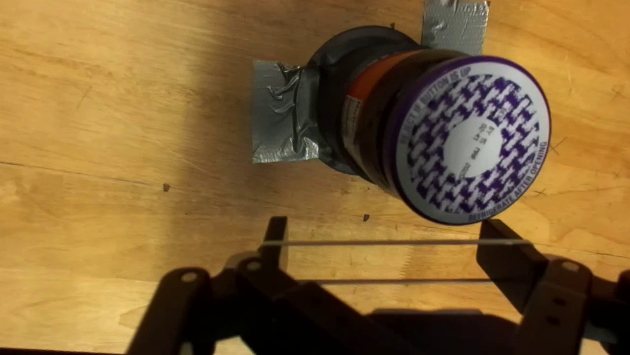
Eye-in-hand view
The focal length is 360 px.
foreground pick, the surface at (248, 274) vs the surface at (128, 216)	surface at (248, 274)
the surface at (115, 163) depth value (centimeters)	25
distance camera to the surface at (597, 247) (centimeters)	35
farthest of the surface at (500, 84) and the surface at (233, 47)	surface at (233, 47)
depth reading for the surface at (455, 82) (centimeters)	13
